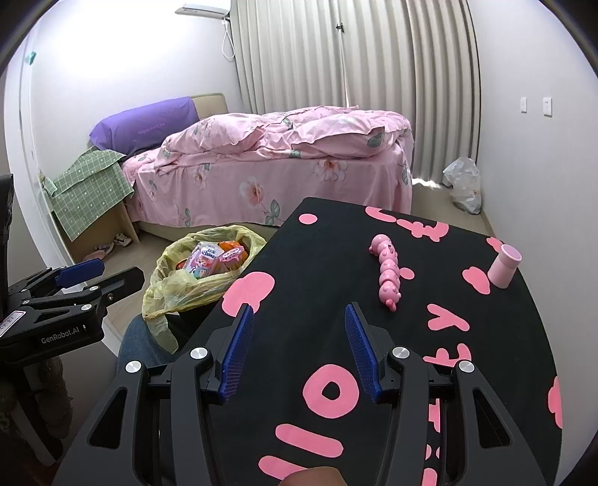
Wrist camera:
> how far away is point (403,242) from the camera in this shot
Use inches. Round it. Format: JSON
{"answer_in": 16}
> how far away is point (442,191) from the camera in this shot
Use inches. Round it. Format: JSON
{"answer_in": 74}
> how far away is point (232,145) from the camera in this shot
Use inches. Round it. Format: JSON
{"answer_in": 28}
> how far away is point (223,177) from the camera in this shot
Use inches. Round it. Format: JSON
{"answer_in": 34}
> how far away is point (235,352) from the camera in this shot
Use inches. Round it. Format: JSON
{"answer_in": 3}
